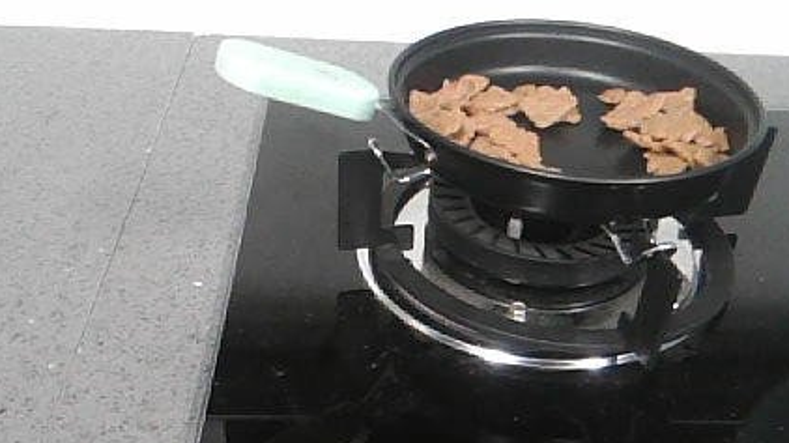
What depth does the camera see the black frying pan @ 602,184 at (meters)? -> 0.344
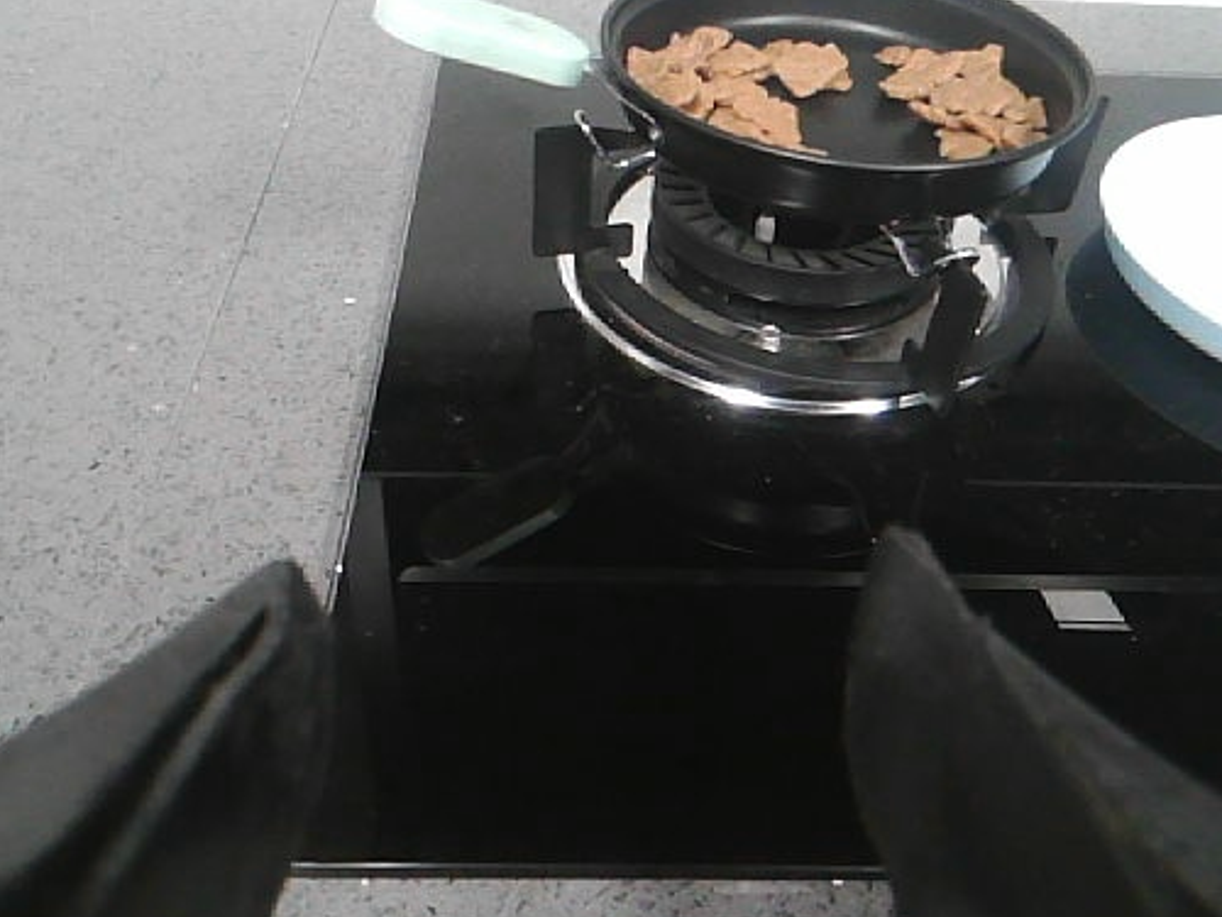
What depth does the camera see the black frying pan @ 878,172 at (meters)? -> 0.342
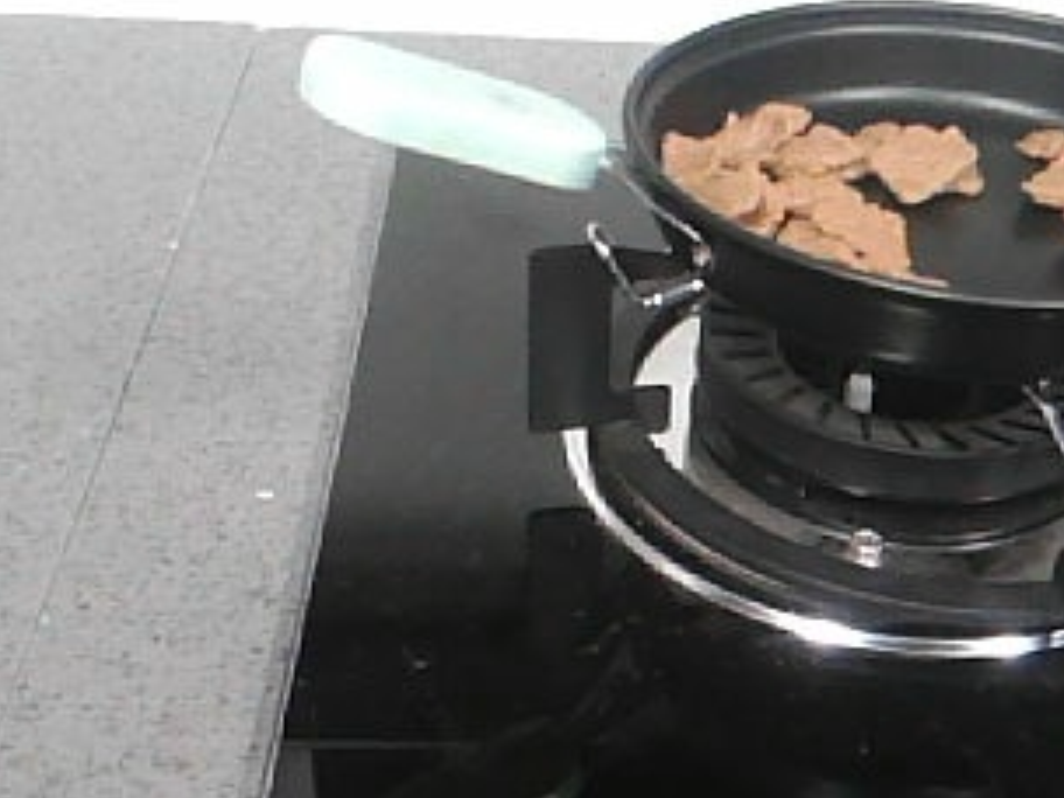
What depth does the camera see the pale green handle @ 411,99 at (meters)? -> 0.335
